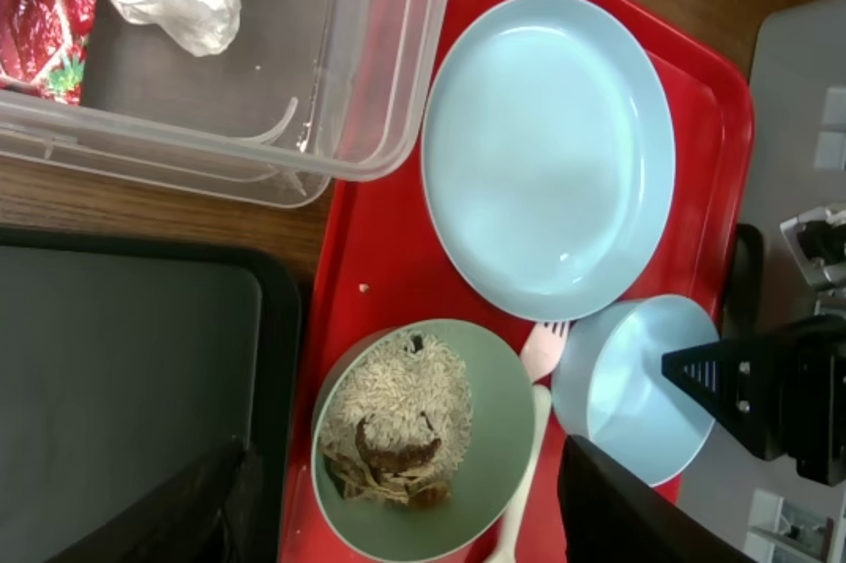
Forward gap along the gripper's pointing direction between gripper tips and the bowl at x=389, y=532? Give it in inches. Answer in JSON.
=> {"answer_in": 3.9}
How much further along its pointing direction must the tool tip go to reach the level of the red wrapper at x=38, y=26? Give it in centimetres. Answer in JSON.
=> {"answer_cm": 13.8}
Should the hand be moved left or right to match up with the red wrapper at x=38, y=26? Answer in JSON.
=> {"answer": "left"}
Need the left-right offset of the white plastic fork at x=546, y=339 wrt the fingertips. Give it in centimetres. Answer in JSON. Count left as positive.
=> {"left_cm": -8.5}
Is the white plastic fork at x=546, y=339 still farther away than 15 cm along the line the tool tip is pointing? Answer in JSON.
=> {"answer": true}
